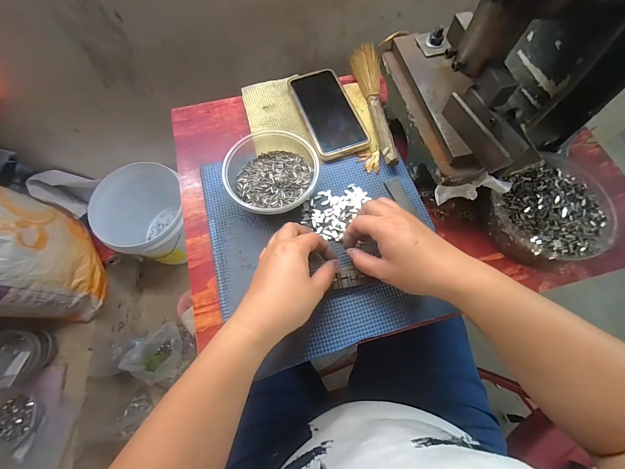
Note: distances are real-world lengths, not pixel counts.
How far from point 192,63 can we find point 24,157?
0.594 m

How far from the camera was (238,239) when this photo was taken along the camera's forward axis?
358 millimetres

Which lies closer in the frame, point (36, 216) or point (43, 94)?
point (43, 94)

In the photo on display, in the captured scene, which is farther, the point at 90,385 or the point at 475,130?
the point at 90,385

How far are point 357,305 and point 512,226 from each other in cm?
20.1

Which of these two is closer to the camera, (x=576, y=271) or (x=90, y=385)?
(x=576, y=271)

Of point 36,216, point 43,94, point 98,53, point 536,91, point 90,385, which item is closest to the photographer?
point 536,91

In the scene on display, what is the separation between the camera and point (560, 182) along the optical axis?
358 mm

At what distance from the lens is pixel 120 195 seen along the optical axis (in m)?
0.914

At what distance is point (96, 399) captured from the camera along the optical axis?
0.790 meters

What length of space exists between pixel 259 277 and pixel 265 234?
10.3 cm

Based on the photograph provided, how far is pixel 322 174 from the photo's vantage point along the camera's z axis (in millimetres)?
391

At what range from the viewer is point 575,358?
0.810 feet

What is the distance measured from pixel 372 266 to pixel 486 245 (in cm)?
17.6

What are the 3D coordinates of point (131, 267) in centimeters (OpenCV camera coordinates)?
(-61.8, 11.2, 97.5)

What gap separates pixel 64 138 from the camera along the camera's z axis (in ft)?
2.444

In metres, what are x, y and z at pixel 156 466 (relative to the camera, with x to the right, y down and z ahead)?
(-0.116, 0.172, 0.212)

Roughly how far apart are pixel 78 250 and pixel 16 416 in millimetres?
425

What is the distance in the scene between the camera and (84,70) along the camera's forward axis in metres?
0.586

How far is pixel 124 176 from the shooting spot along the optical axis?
3.016 feet

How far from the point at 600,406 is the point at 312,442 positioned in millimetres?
270

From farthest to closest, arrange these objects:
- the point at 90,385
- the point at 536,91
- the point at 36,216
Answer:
the point at 90,385, the point at 36,216, the point at 536,91

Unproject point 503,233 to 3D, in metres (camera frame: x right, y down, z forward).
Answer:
(0.227, -0.002, 0.340)
